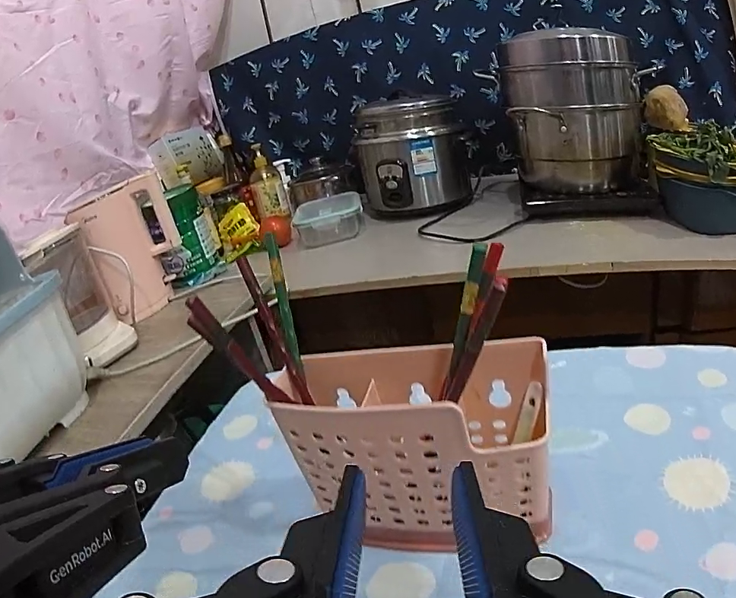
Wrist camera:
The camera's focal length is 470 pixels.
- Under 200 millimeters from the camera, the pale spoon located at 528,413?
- no
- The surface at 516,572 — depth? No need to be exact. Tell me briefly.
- It's 70 millimeters away.
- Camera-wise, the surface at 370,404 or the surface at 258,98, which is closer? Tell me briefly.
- Pretty sure it's the surface at 370,404.
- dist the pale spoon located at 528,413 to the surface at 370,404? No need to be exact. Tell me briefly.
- About 113 millimeters apart.
